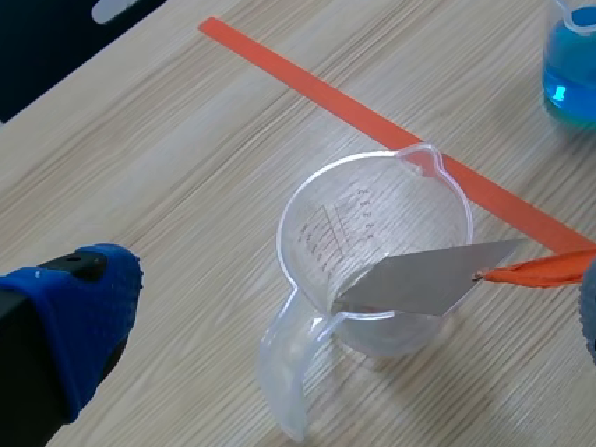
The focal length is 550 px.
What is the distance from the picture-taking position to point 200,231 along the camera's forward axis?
0.399 meters

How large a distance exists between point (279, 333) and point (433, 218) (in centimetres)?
10.3

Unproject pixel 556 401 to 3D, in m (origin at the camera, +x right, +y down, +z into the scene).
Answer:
(0.137, 0.094, 0.279)

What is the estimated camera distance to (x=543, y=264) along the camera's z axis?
16.6 centimetres

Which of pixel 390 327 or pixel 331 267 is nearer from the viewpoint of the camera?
pixel 390 327

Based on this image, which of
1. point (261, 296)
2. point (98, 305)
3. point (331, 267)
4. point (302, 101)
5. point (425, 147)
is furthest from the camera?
point (302, 101)

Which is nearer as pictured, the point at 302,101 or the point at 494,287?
the point at 494,287

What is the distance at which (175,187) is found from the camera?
1.405 feet

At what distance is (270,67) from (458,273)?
316mm

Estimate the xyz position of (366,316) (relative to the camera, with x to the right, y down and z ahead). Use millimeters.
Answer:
(30, 41, 238)

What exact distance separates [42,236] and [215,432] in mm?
222

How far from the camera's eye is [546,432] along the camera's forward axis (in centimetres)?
27.2

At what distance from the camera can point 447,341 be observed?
0.312 meters

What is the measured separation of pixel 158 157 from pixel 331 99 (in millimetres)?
146

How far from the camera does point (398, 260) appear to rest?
307mm

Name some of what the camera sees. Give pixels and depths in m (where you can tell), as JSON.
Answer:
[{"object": "clear measuring cup", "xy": [339, 228]}, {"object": "orange-red handle", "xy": [557, 268], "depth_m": 0.158}]

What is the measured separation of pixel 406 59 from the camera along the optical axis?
0.450 metres

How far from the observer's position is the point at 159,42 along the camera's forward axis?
0.537 metres
